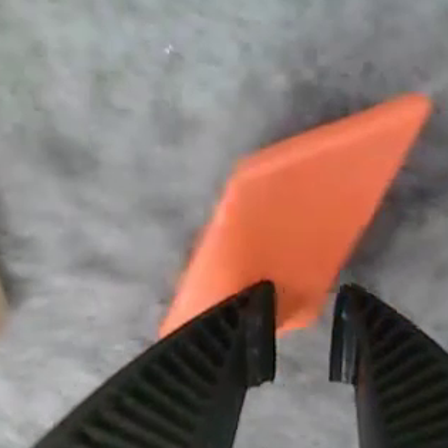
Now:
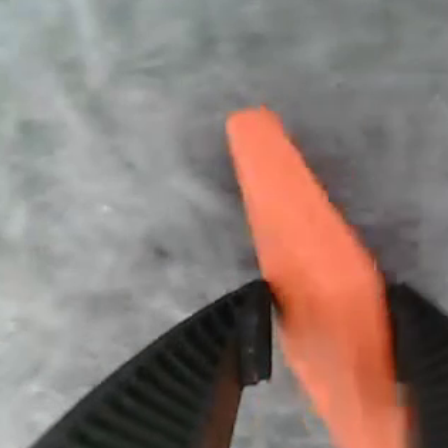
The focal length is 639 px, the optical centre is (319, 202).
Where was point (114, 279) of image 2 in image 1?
out of view
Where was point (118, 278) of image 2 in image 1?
out of view
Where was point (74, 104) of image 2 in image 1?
out of view
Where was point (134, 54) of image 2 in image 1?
out of view
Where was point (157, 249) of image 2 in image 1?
out of view
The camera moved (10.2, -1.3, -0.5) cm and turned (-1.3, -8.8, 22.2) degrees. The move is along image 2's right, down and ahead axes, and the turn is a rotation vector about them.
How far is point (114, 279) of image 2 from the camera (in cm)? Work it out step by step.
Same point in image 1: out of view, so can't triangulate
Depth ≈ 12.5 cm
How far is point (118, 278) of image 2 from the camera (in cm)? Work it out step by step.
Same point in image 1: out of view, so can't triangulate
Depth ≈ 12.5 cm
